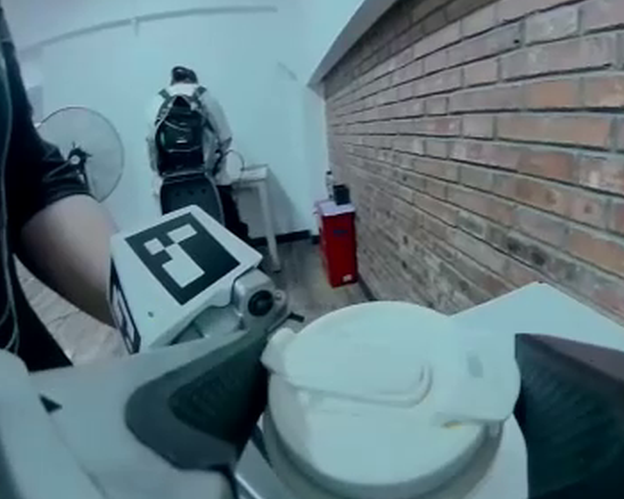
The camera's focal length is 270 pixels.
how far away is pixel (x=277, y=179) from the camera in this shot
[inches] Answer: 92.1
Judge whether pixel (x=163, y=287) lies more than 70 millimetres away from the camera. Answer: Yep
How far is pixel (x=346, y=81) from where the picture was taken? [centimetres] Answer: 134.2
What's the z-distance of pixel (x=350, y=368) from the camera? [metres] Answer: 0.080
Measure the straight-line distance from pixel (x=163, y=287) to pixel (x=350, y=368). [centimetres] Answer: 11.0
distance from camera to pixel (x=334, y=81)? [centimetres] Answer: 161.9
